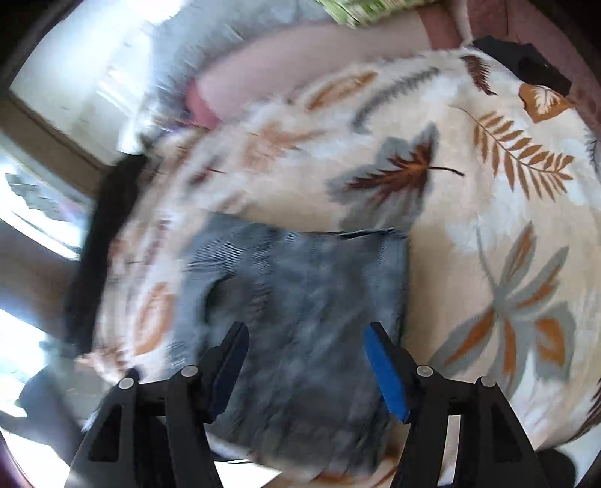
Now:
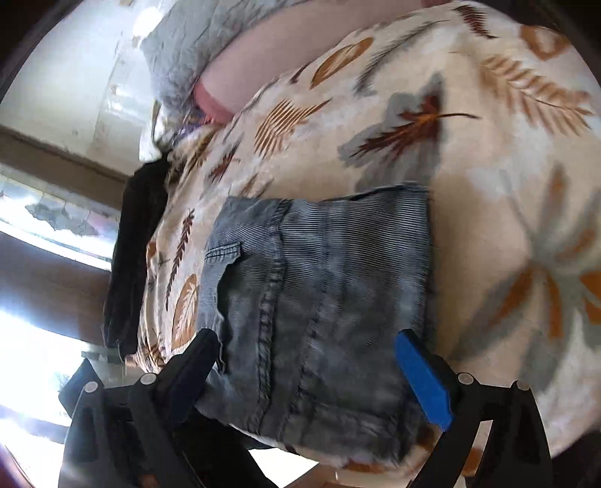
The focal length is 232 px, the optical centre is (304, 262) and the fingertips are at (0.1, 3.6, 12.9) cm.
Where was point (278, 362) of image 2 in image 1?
[256, 378]
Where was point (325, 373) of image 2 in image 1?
[301, 390]
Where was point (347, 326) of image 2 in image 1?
[324, 351]
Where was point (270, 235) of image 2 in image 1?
[257, 259]
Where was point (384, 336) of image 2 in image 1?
[358, 360]
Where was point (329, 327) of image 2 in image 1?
[308, 350]
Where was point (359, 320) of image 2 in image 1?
[336, 346]
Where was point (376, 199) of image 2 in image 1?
[361, 240]
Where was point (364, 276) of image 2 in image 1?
[344, 307]
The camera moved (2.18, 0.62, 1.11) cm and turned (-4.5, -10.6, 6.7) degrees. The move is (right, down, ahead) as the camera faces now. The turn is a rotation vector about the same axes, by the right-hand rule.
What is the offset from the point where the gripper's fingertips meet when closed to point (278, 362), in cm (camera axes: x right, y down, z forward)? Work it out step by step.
In image 1: (256, 378)
Lens distortion: large, but it has little effect on this depth
Without the rotation = (256, 378) rotated by (4.5, 10.6, -6.7) degrees = (312, 357)
Disparity in x = 312 - 278 = 34 px
Pixels from centre = 312 - 304 = 8 px
Depth = (focal length * move right - pixels from centre * move ahead) / disparity = (232 * 2.18 - 8 * 1.11) / 34 = (505.76 - 8.88) / 34 = 496.88 / 34 = 14.6 cm
Right of the camera ≈ -1.8 cm
Down from the camera ≈ 6.8 cm
Offset = (right, down, depth) - fingertips = (-1.8, 6.8, 14.6) - (0.1, 3.6, 12.9) = (-1.9, 3.2, 1.7) cm
Would the fingertips close on that exact spot? no
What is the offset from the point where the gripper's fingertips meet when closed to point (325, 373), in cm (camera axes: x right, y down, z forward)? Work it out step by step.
In image 1: (301, 390)
Lens distortion: large, but it has little effect on this depth
Without the rotation = (301, 390) rotated by (4.5, 10.6, -6.7) degrees = (357, 366)
Disparity in x = 357 - 325 = 32 px
Pixels from centre = 357 - 304 = 53 px
Depth = (focal length * move right - pixels from centre * move ahead) / disparity = (232 * 2.18 - 53 * 1.11) / 32 = (505.76 - 58.83) / 32 = 446.93 / 32 = 14.0 cm
Right of the camera ≈ 1.3 cm
Down from the camera ≈ 7.3 cm
Offset = (right, down, depth) - fingertips = (1.3, 7.3, 14.0) - (0.1, 3.6, 12.9) = (1.2, 3.7, 1.1) cm
Would the fingertips close on that exact spot? no
